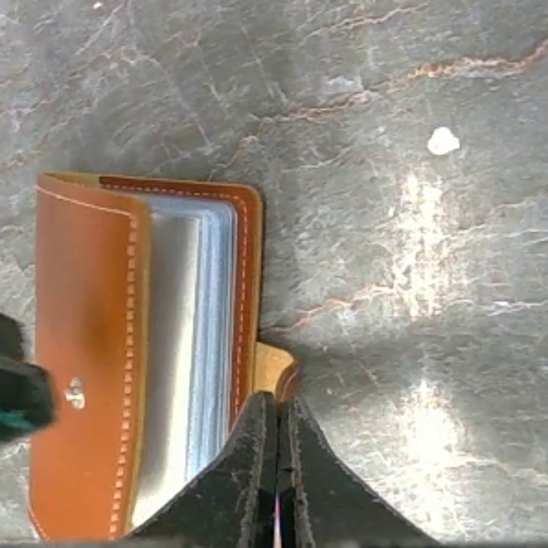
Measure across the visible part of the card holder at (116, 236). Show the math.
Physical size ≈ 7.3 cm
Opposite edges: (37, 356), (292, 362)
Size in pixels = √((292 - 37)² + (362 - 356)²) = 255 px
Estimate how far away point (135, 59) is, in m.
0.206
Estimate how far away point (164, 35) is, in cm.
19.9
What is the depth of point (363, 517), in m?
0.087
